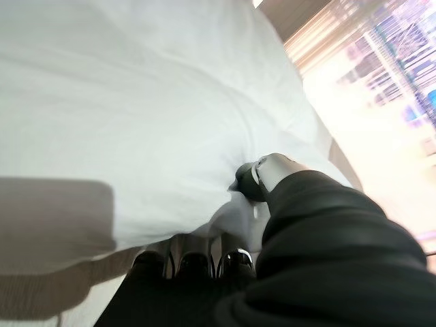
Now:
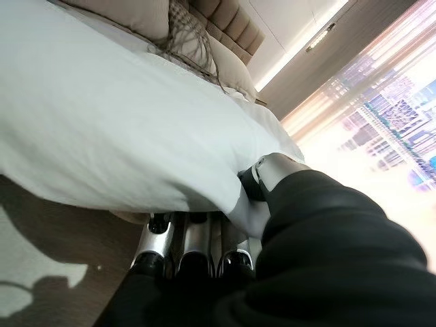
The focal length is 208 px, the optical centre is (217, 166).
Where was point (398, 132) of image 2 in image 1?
[402, 62]
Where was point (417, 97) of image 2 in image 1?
[432, 20]
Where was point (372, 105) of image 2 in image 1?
[381, 29]
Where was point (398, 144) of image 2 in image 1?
[401, 76]
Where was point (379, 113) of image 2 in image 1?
[387, 39]
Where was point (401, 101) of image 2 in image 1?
[413, 25]
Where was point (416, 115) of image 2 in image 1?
[426, 42]
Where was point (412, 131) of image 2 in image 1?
[418, 60]
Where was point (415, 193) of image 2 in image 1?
[407, 130]
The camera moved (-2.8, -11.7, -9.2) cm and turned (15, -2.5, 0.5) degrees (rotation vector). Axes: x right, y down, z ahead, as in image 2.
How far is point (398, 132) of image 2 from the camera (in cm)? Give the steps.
In image 1: (402, 62)
Lens distortion: small
Without the rotation = (402, 62) rotated by (-15, 2.5, -0.5) degrees = (400, 119)
Shift in y = 119 − 132 = -13 px
Pixels from centre = 119 − 166 = -47 px
Depth = (focal length × move down − pixels from centre × move ahead) ÷ shift = (208 × (-11.7) − (-47) × (-9.2)) ÷ (-13) = (-2433.6 − 432.4) ÷ (-13) = -2866 ÷ (-13) = 220.5 cm
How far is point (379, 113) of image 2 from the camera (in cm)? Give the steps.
In image 1: (387, 39)
Lens distortion: small
Without the rotation = (387, 39) rotated by (-15, 2.5, -0.5) degrees = (381, 100)
Shift in y = 100 − 113 = -13 px
Pixels from centre = 100 − 166 = -66 px
Depth = (focal length × move down − pixels from centre × move ahead) ÷ shift = (208 × (-11.7) − (-66) × (-9.2)) ÷ (-13) = (-2433.6 − 607.2) ÷ (-13) = -3040.8 ÷ (-13) = 233.9 cm
